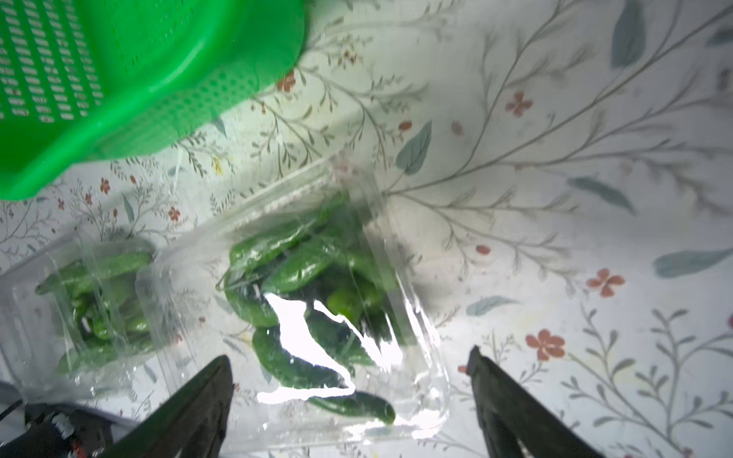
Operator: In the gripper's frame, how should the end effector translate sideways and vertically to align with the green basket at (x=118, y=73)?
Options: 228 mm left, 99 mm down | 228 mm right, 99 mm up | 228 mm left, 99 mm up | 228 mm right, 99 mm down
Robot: 228 mm left, 99 mm up
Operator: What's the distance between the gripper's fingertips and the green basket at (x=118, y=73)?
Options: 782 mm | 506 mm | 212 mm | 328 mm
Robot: 328 mm
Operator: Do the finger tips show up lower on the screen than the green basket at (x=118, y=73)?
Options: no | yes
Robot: yes
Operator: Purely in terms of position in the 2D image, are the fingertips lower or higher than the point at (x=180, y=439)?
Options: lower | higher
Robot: higher
